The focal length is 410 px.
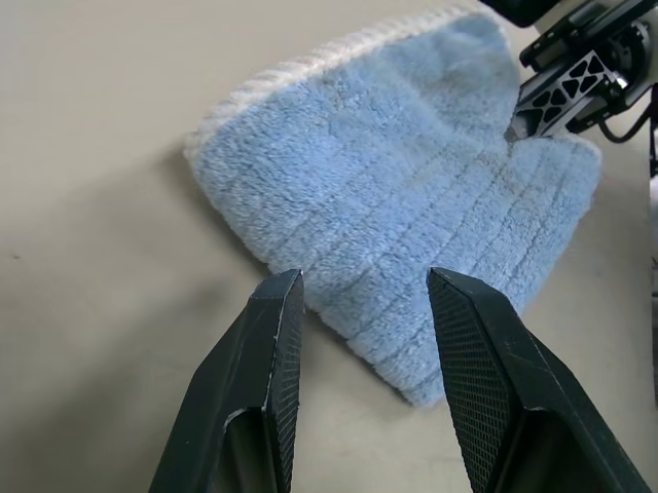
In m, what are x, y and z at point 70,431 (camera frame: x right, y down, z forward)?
(-0.060, 0.042, 0.092)

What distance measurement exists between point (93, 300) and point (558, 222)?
0.565 feet

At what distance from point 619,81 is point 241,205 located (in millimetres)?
203

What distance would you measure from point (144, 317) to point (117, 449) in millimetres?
34

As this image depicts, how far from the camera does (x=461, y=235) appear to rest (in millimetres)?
147

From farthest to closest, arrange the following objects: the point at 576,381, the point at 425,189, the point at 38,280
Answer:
the point at 425,189 > the point at 38,280 > the point at 576,381

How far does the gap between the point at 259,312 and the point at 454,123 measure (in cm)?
14.2

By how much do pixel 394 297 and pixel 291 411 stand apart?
0.056m

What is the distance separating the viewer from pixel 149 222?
0.132 m

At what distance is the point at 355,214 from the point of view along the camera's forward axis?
0.131 m

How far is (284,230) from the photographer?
0.127 meters

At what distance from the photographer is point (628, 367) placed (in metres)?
0.165

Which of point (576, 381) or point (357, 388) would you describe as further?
point (357, 388)

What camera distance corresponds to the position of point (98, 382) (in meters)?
0.100

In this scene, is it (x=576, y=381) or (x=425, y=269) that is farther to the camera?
(x=425, y=269)

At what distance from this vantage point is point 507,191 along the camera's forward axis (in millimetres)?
167

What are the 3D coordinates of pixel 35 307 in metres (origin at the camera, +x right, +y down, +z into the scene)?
(-0.079, 0.016, 0.107)

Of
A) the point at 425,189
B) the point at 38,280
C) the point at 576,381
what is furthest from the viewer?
the point at 425,189

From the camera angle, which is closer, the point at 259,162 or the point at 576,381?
the point at 576,381

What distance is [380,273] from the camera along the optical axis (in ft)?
0.419

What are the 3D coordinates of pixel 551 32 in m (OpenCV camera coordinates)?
(0.119, -0.116, 0.214)

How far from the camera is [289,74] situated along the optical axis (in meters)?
0.138

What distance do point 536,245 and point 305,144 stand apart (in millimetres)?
99
